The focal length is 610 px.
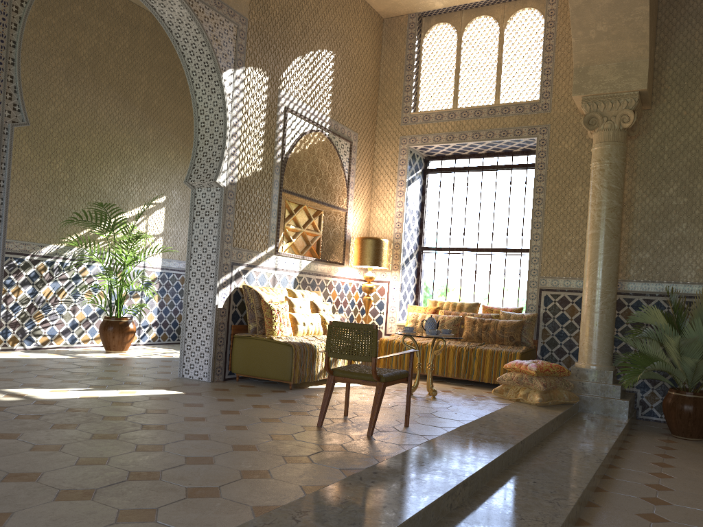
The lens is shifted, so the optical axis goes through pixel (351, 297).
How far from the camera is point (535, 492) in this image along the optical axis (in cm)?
556

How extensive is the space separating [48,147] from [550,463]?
37.1 feet

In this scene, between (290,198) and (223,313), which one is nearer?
(223,313)

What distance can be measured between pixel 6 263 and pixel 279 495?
986 centimetres

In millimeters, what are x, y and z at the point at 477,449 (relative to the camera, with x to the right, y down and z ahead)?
(1305, 1579, 6296)

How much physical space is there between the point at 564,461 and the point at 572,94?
22.8 feet

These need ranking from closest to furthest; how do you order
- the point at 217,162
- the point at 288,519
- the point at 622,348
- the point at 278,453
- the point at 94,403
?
1. the point at 288,519
2. the point at 278,453
3. the point at 94,403
4. the point at 217,162
5. the point at 622,348

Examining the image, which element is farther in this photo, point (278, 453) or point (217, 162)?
point (217, 162)

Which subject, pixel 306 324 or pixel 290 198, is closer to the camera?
pixel 306 324

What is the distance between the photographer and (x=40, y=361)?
10.7 metres

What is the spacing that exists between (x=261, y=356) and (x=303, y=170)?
3896mm

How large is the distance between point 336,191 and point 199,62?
4015 mm

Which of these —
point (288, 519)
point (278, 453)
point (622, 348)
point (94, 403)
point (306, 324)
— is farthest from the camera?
point (622, 348)

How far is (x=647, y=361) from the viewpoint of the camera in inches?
367

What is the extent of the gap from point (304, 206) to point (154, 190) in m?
4.89

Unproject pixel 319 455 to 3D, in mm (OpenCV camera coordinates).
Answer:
(-294, 1463, 5606)

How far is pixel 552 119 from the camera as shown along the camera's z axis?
12072mm

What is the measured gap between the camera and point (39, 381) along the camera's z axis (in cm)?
860

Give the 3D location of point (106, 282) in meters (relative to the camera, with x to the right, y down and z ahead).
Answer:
(-5.31, -0.33, 13.15)

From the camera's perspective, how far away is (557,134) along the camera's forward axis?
12016 mm

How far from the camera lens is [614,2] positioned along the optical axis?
989 centimetres

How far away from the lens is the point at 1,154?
21.5 feet

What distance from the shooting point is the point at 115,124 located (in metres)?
13.8
